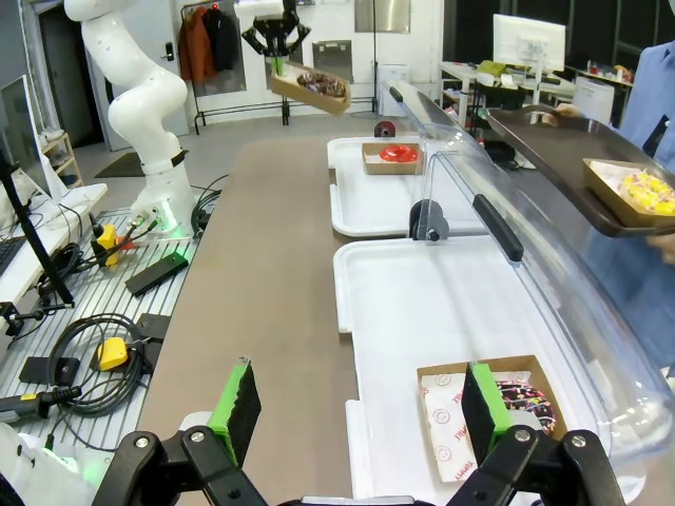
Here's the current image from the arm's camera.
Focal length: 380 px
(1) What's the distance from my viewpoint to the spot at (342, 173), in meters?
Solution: About 0.849m.
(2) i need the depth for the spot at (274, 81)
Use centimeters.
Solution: About 59.8cm.
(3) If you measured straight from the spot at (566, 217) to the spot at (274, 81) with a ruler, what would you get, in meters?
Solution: About 2.412m.
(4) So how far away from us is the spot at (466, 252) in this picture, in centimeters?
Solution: About 59.3cm.
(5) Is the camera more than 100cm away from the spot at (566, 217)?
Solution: Yes.
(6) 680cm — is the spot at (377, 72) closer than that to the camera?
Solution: Yes.
